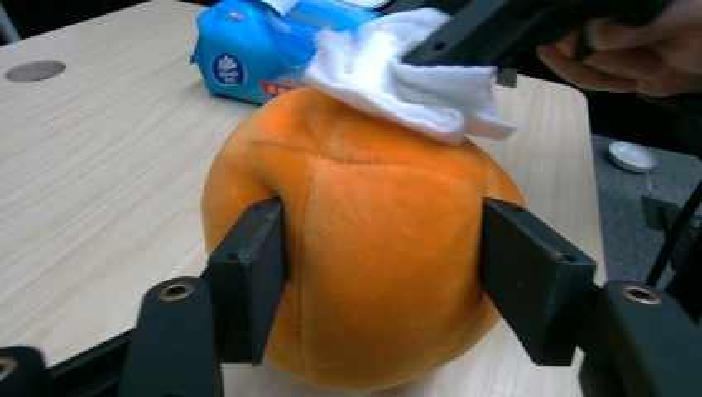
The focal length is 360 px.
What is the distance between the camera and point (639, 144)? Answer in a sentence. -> The range from the camera to point (639, 144) is 54.1in.
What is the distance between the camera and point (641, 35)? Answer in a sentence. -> The range from the camera to point (641, 35) is 4.9in.
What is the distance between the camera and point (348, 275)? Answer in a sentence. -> The range from the camera to point (348, 275) is 3.2in.
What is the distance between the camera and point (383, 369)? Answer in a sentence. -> The range from the camera to point (383, 369) is 3.5in.
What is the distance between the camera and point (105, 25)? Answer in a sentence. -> The range from the camera to point (105, 25) is 17.7in.
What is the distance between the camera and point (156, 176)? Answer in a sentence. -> The range from the camera to point (156, 176) is 10.0in.
